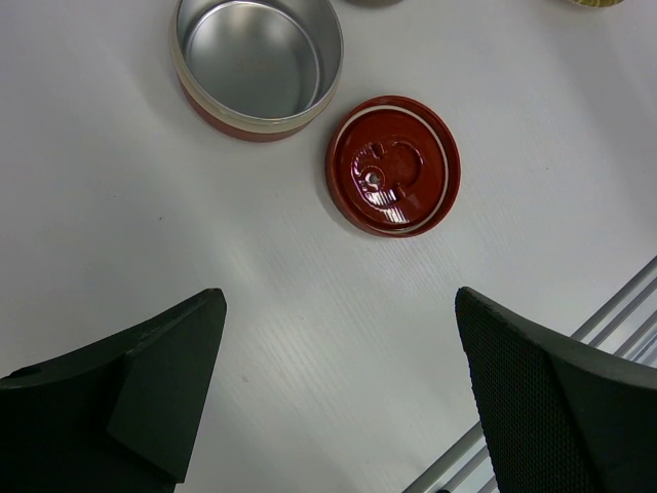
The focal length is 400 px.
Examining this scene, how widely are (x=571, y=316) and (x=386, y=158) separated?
0.823 ft

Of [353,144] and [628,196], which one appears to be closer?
[353,144]

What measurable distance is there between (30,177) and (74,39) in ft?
0.327

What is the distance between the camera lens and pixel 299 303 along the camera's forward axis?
317 millimetres

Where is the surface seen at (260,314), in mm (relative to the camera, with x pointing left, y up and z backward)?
(56, -52, -308)

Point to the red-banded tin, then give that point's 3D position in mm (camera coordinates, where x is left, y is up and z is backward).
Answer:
[246, 123], at (58, 82, -266)

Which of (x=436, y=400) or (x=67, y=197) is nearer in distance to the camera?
(x=67, y=197)

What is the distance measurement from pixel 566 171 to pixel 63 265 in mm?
447

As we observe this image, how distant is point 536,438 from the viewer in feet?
0.288

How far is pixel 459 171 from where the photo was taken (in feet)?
1.124

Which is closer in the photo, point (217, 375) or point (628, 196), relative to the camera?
point (217, 375)

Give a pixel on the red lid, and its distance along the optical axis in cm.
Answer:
(393, 164), 33.8 cm

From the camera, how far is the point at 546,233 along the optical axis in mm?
392

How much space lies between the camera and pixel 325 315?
1.062ft

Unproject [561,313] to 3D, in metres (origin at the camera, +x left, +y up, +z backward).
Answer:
(-0.227, -0.066, -0.397)

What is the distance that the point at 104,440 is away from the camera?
0.076 metres

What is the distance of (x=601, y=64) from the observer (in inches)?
16.39

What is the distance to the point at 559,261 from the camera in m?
0.397

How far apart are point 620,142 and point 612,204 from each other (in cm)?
6.9
